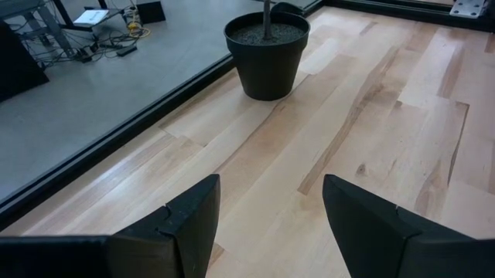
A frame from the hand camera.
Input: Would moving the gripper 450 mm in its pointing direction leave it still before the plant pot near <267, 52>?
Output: No
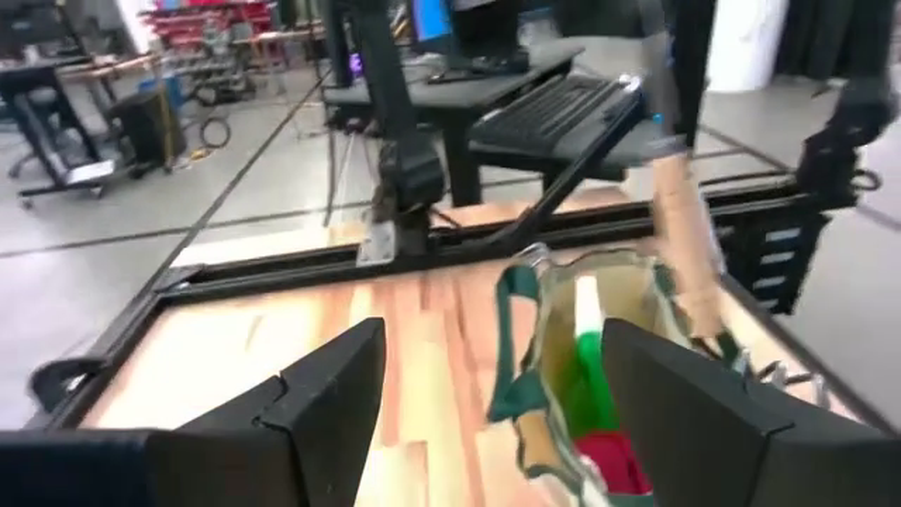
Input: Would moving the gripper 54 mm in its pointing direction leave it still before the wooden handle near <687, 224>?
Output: Yes
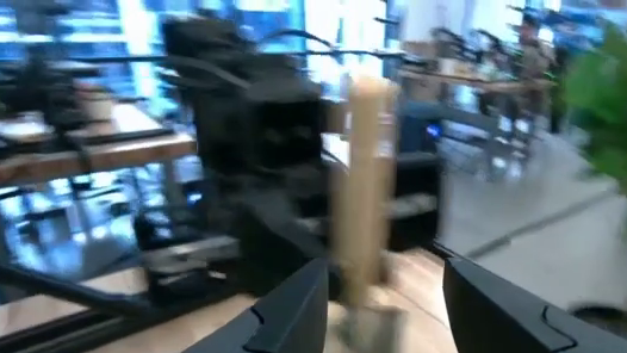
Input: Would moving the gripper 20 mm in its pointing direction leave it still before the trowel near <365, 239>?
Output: Yes
